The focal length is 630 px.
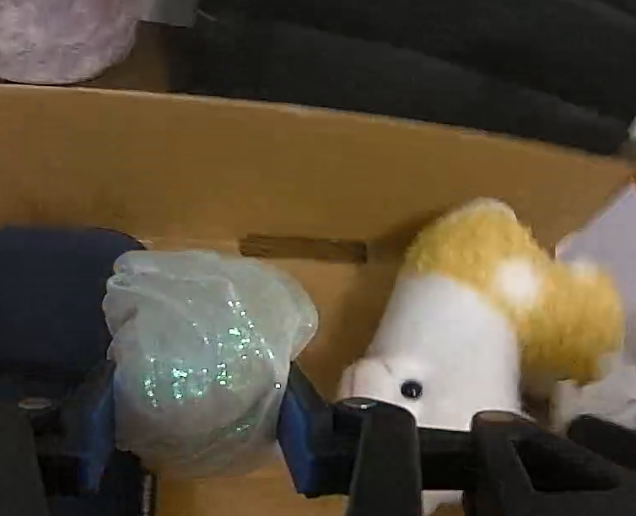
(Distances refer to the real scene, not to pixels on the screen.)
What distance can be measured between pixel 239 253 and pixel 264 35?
0.348 feet

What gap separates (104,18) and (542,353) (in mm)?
258

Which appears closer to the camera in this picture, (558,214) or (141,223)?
(141,223)

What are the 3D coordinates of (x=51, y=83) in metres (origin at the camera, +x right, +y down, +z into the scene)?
(-0.138, -0.092, 0.301)

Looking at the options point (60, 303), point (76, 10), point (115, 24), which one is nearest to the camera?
point (60, 303)

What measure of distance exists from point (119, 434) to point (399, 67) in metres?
0.238

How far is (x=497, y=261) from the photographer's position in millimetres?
224

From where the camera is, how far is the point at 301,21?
0.927 ft

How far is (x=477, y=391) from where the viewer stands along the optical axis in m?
0.197

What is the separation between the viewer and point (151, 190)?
23.8 centimetres

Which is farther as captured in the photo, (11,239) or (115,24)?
(115,24)

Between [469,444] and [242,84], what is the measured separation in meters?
0.240

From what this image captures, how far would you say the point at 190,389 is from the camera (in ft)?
0.401

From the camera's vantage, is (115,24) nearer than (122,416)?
No

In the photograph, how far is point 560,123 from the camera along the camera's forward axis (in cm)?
32.7

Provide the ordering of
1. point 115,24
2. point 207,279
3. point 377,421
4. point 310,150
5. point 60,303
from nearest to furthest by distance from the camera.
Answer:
1. point 377,421
2. point 207,279
3. point 60,303
4. point 310,150
5. point 115,24

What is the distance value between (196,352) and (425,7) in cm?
22.2

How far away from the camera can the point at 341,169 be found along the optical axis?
249mm

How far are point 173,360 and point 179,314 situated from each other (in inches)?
0.41

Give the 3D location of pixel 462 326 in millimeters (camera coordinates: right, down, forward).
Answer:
(49, 23, 207)

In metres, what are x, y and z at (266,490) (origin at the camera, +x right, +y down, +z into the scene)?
(-0.015, 0.077, 0.199)

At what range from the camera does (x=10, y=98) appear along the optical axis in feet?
0.638

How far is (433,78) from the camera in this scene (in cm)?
30.9
